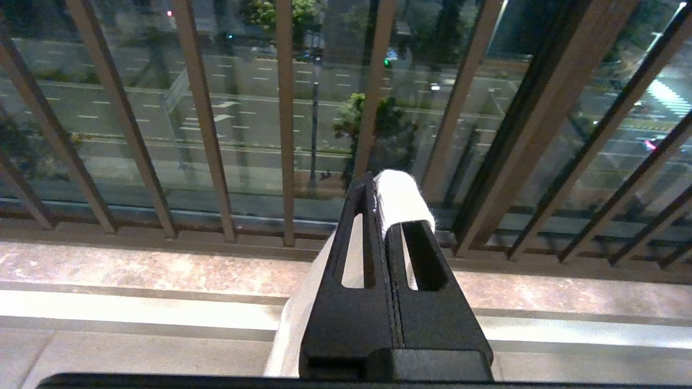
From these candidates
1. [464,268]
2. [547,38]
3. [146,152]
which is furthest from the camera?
[464,268]

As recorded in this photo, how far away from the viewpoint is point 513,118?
577mm

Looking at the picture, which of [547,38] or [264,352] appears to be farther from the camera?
[264,352]

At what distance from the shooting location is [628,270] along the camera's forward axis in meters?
0.83

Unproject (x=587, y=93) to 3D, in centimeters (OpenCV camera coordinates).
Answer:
(36.6, -16.4, 52.9)

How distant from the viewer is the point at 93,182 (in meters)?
0.67

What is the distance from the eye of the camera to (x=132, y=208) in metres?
0.73

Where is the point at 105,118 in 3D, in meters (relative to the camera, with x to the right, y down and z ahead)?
(-0.393, -0.135, 0.566)

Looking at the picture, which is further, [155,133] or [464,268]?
[464,268]

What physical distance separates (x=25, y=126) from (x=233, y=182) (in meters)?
0.34

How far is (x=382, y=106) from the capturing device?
56.1 centimetres

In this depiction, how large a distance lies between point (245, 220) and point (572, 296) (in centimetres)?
76.8

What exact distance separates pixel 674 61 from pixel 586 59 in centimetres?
12.6

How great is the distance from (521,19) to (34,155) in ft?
2.71

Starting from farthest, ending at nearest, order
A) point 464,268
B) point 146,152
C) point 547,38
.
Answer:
point 464,268 → point 146,152 → point 547,38

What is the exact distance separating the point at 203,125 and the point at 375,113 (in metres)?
0.28

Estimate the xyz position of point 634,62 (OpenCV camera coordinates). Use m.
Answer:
(0.412, -0.198, 0.497)

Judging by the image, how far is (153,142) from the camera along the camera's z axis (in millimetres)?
602

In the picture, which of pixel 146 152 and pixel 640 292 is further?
pixel 640 292

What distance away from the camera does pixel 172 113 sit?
0.56m

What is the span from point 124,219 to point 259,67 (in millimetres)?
488

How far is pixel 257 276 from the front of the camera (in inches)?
30.45

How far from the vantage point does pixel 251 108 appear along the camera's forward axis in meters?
0.56
